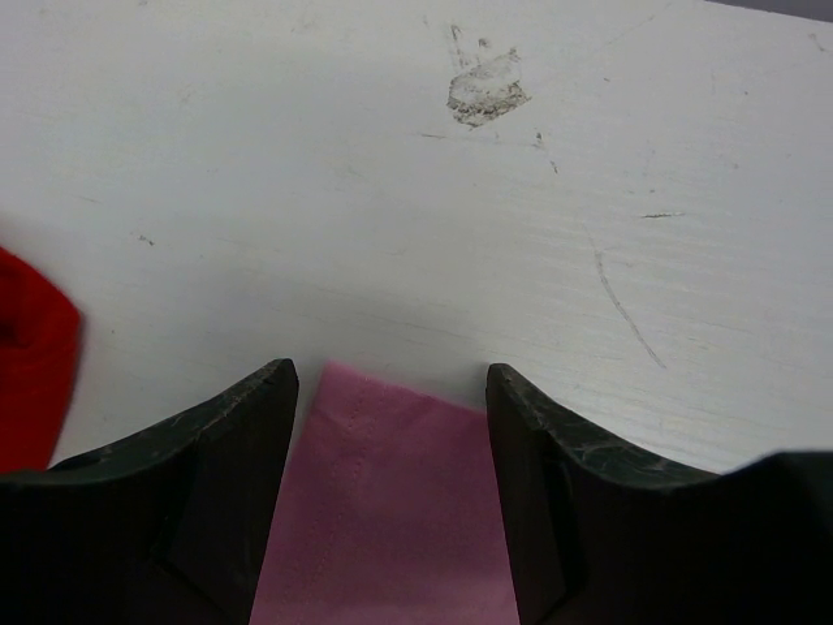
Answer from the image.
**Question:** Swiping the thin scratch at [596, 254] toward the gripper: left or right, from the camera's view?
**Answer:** left

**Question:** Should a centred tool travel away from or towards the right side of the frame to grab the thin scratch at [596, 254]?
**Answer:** towards

